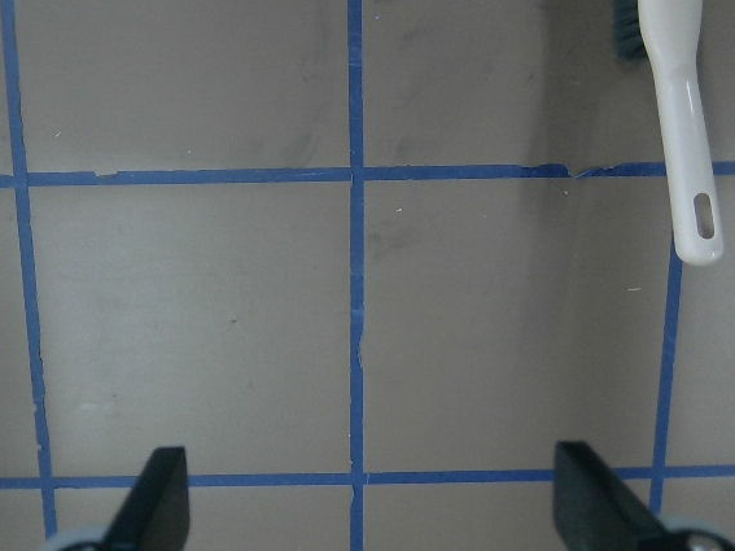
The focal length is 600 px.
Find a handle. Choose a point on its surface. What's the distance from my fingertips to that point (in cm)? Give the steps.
Where the fingertips would meet: at (368, 461), depth ≈ 16.0 cm
Handle: at (696, 214), depth ≈ 36.2 cm
Forward = object depth − fingertip depth = 36.2 − 16.0 = 20.2 cm
Right of the fingertips ≈ 21.3 cm
Down from the fingertips ≈ -7.3 cm
Straight-line distance = √(forward² + right² + down²) = √(20.2² + 21.3² + (-7.3)²) = 30.2 cm
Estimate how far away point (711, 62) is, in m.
0.426
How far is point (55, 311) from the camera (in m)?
0.454
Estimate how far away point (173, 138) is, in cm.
43.3
